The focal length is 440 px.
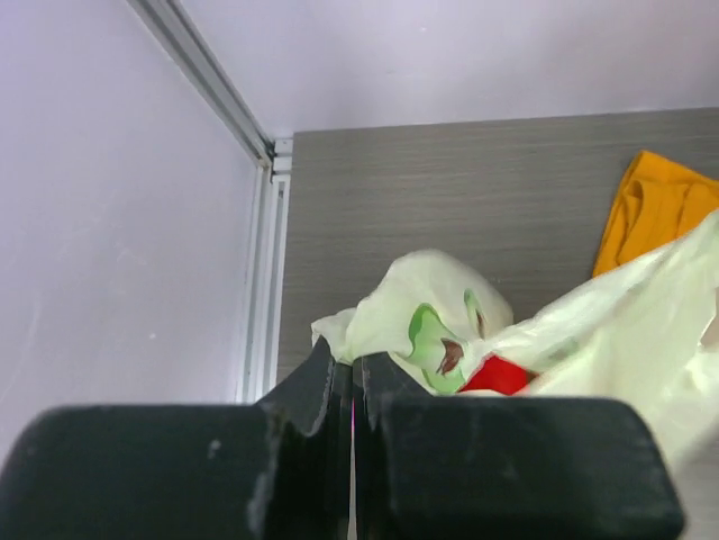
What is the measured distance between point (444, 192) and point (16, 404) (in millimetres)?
492

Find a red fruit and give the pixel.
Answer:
(494, 375)

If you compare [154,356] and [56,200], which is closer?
[56,200]

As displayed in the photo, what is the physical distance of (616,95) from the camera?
0.548 meters

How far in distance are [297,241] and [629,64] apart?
1.484ft

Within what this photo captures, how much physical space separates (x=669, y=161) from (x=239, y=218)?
55.6 cm

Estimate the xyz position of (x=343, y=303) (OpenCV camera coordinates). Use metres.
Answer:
(-0.022, 0.040, 0.574)

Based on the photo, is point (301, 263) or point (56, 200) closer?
point (56, 200)

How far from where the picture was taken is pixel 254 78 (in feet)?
1.771

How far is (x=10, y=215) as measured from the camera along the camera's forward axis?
0.288 metres

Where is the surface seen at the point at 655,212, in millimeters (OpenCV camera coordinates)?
(350, -71, 518)

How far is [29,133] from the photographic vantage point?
301mm

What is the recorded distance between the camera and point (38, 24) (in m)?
0.308

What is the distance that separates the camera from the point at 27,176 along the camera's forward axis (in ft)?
0.984

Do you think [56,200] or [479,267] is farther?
[479,267]

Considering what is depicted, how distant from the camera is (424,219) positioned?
0.584 metres

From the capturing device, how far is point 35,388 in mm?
306

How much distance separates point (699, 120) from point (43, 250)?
727 mm
